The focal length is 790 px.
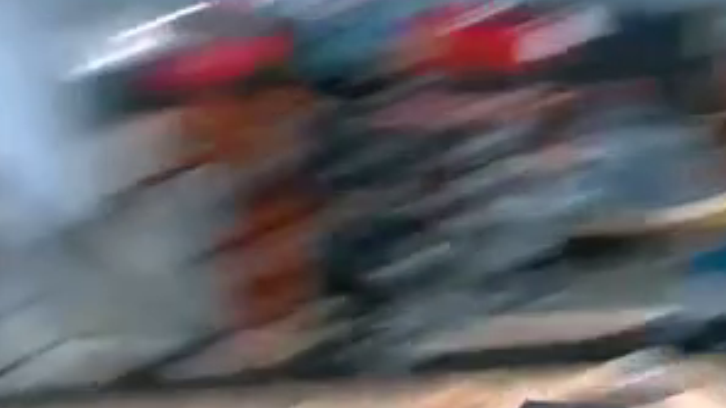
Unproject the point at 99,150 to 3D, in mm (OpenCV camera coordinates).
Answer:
(-910, -178, 3005)

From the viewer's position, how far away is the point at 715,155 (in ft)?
9.116

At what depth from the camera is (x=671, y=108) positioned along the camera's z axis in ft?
9.222

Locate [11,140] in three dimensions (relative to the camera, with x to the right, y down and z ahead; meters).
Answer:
(-1.203, -0.208, 3.017)

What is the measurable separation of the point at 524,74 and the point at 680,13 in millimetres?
758

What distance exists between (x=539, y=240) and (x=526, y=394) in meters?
1.875

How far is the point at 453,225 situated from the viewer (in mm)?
2550

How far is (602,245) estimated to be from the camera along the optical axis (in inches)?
109.27

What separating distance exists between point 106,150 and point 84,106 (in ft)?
0.552

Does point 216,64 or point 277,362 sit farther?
point 216,64

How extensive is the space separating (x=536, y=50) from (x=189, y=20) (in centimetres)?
123.3

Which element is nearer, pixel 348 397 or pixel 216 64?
pixel 348 397

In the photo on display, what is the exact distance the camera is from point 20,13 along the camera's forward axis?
3.030 meters

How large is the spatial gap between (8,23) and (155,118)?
586mm

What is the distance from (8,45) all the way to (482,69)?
1.649 meters

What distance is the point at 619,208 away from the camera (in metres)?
2.460

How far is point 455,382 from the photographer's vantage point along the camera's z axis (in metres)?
0.738

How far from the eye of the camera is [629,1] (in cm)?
291.7

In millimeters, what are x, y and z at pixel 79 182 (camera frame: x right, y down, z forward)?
(-981, -66, 3012)

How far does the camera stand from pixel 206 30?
9.818ft

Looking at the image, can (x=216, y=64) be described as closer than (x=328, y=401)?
No
